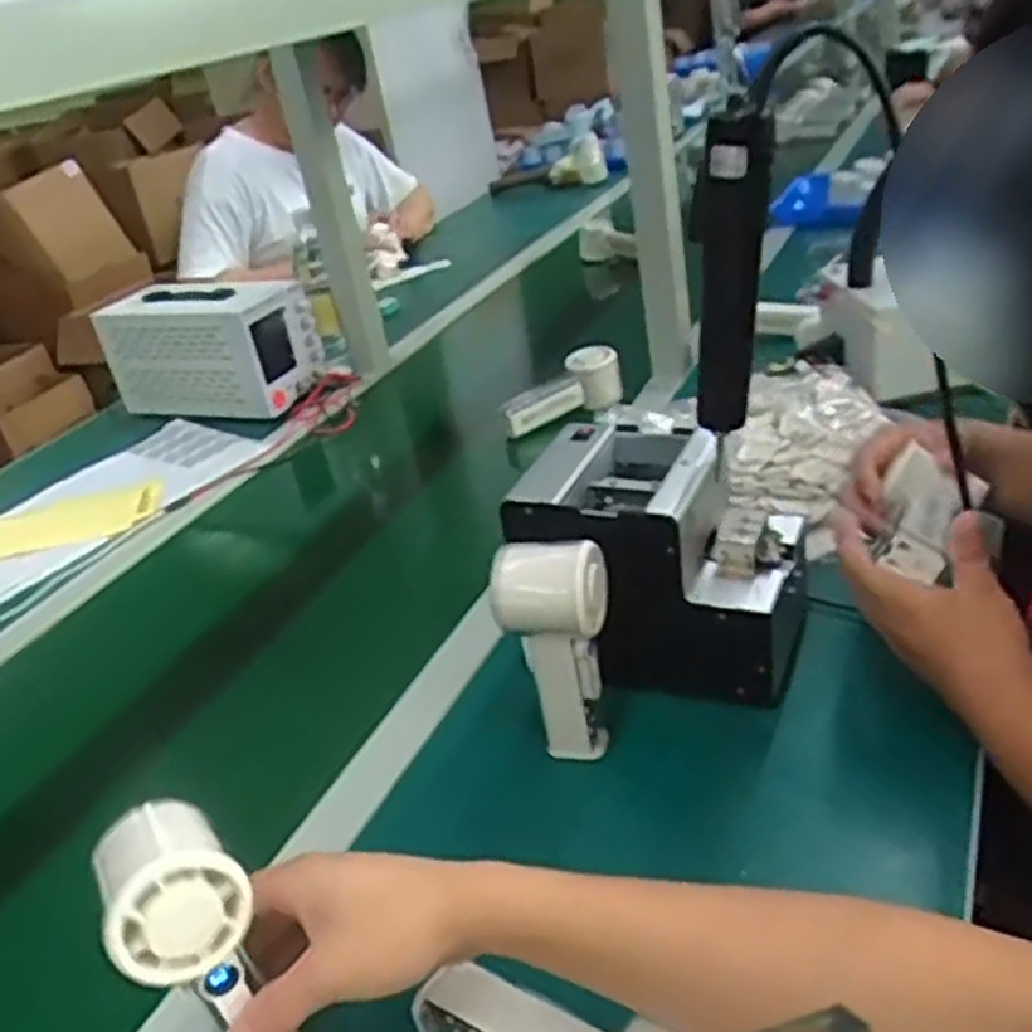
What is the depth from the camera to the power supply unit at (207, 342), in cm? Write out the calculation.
Edge pixels: (103, 354), (324, 351)
True span across the line of sight ≈ 29.8 cm
Span in pixels = √((324 − 103)² + (354 − 351)²) = 221 px
Focal length ≈ 1000 px
Distance from the camera = focal length × true span ÷ span in pixels = 1000 × 29.8 ÷ 221 = 134.8 cm
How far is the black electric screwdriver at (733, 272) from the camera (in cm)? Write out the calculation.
Edge pixels: (741, 110), (706, 430)
True span across the line of sight ≈ 19.5 cm
Span in pixels = √((741 − 706)² + (430 − 110)²) = 322 px
Distance from the camera = focal length × true span ÷ span in pixels = 1000 × 19.5 ÷ 322 = 60.6 cm
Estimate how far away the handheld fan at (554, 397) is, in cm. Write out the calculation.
Edge pixels: (501, 409), (619, 370)
True span across the line of sight ≈ 13.9 cm
Span in pixels = √((619 − 501)² + (409 − 370)²) = 124 px
Distance from the camera = focal length × true span ÷ span in pixels = 1000 × 13.9 ÷ 124 = 112.1 cm
